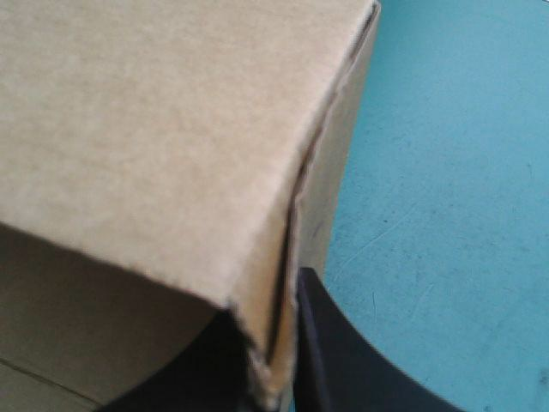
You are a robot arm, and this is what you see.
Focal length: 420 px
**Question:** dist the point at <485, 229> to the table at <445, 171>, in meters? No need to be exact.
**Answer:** 0.05 m.

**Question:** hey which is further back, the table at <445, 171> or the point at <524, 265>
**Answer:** The table at <445, 171>.

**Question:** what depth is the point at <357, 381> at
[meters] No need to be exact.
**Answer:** 0.07 m.

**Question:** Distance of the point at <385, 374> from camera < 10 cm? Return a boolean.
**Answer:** True

